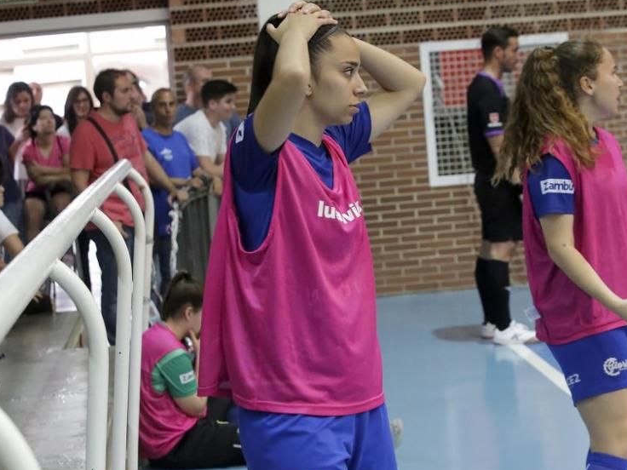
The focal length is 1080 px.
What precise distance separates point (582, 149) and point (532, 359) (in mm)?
3803

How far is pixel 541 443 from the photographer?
492cm

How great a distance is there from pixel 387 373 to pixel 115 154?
2.13 meters

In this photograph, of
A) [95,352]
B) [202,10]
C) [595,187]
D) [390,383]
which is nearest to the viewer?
[95,352]

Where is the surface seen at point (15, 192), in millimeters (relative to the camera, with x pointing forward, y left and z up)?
(8477, 2347, 339)

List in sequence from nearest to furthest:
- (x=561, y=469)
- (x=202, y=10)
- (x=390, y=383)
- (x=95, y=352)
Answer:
(x=95, y=352) < (x=561, y=469) < (x=390, y=383) < (x=202, y=10)

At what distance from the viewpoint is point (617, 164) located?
3.17 meters

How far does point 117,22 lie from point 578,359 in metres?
7.82

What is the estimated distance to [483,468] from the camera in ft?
15.1

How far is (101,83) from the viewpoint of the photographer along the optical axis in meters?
6.51

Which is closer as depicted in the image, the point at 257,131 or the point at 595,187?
the point at 257,131

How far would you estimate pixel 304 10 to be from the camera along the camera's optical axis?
2261 mm

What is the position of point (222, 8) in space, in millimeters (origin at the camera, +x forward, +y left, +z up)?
(9883, 832, 2074)

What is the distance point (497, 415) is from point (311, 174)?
353cm

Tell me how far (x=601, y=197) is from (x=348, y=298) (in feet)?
3.77

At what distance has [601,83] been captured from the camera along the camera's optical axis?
3190 millimetres

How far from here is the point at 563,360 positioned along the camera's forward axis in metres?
3.13

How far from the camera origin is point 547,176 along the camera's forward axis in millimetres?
3091

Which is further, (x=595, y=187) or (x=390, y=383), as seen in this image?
(x=390, y=383)

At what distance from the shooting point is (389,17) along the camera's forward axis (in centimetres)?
997

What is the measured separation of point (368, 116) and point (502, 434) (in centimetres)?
289

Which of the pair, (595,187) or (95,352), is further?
(595,187)

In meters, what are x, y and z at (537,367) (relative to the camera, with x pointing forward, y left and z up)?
(6.47, -1.35, -0.80)
